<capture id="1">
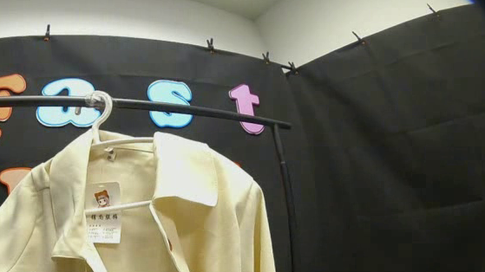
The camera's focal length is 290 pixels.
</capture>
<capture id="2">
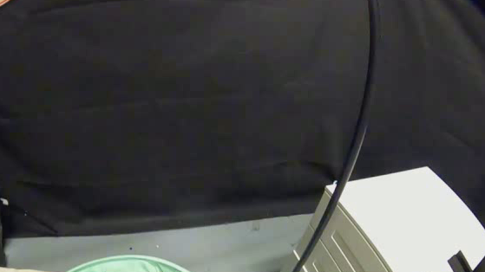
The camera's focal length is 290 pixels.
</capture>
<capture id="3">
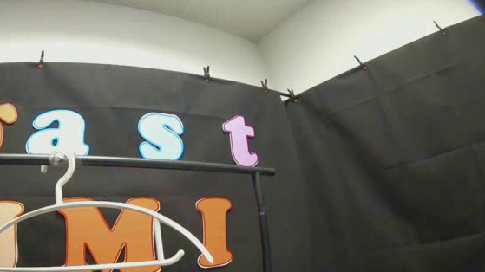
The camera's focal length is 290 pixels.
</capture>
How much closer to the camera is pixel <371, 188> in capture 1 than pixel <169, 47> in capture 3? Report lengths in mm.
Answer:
882 millimeters.
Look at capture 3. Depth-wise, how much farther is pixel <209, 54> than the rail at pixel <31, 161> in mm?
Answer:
Approximately 2109 millimeters.
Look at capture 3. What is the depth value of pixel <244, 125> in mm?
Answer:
Approximately 1410 millimeters.
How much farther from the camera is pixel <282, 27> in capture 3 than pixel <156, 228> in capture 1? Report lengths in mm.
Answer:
2347 millimeters.
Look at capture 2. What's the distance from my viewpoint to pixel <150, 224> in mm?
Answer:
Approximately 1088 millimeters.
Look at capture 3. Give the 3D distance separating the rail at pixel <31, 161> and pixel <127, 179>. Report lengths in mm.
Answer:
Approximately 657 millimeters.
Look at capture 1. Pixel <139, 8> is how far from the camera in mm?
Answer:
Approximately 2027 millimeters.
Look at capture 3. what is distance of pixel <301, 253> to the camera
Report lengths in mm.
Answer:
Approximately 1283 millimeters.
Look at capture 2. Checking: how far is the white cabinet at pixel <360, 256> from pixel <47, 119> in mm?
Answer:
Approximately 967 millimeters.
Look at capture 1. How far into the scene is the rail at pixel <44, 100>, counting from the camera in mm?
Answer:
Approximately 325 millimeters.
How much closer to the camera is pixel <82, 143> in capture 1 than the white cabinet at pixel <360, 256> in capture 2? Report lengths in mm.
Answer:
223 millimeters.
